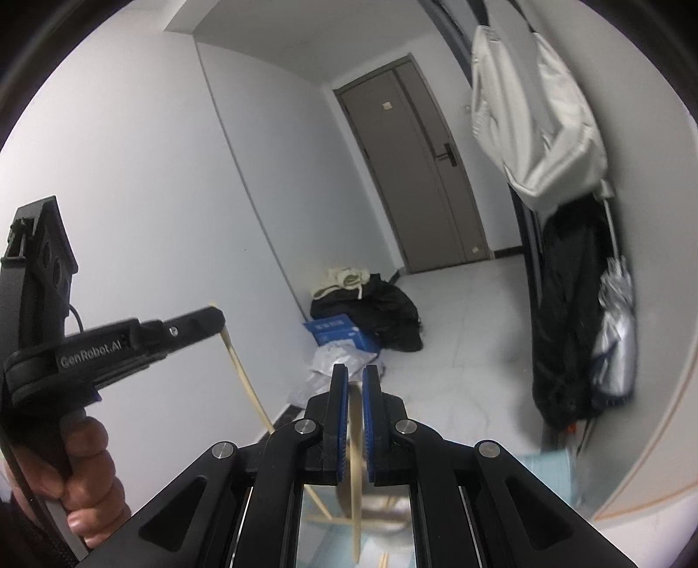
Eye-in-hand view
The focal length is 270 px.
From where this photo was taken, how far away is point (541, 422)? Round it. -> 0.69 m or so.
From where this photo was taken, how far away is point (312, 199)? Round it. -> 1.66 m or so.
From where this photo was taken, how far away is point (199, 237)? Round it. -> 0.98 m or so.
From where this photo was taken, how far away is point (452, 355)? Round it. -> 1.27 m or so.
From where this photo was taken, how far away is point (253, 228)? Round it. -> 1.24 m or so.
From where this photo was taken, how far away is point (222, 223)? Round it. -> 1.08 m or so.
